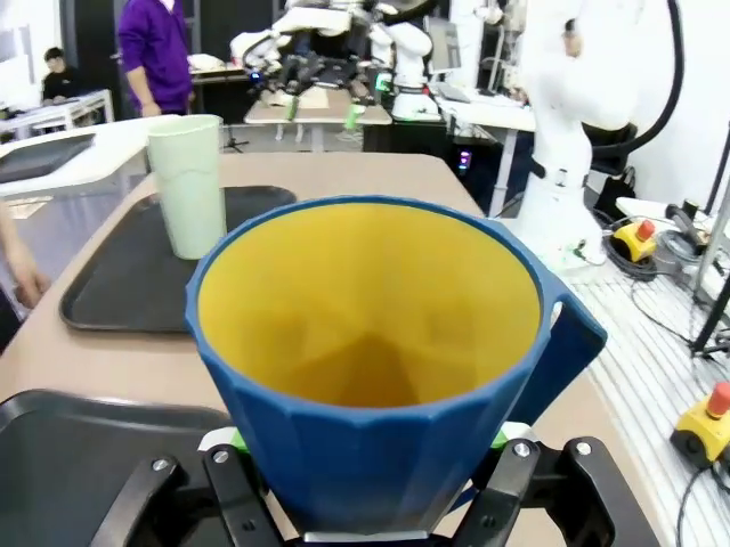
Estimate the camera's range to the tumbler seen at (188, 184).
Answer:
16.3 inches.
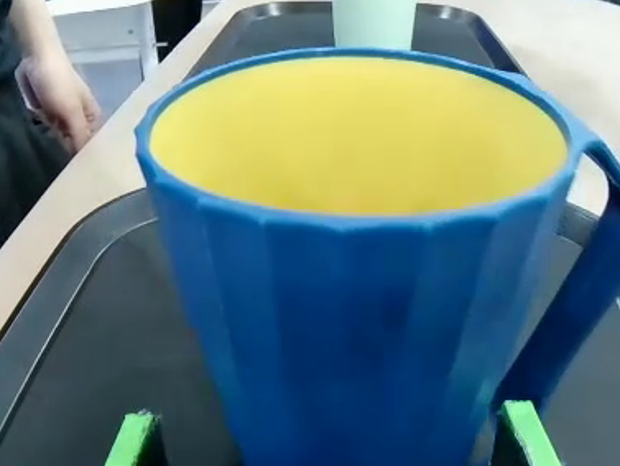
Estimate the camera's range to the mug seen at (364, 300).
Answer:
3.2 inches.
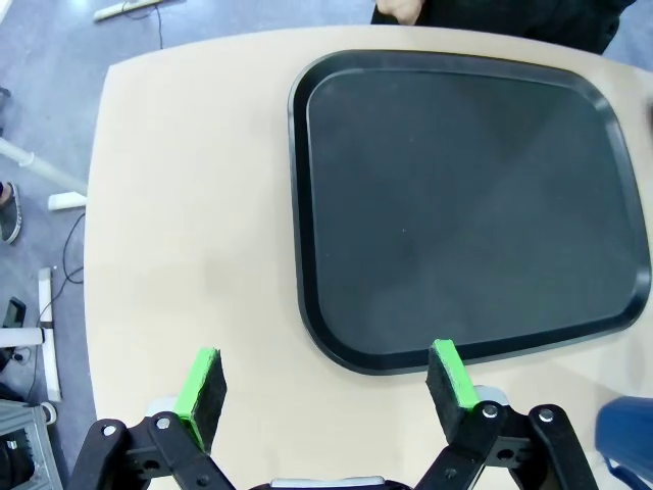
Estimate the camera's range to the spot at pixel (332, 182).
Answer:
11.1 inches.
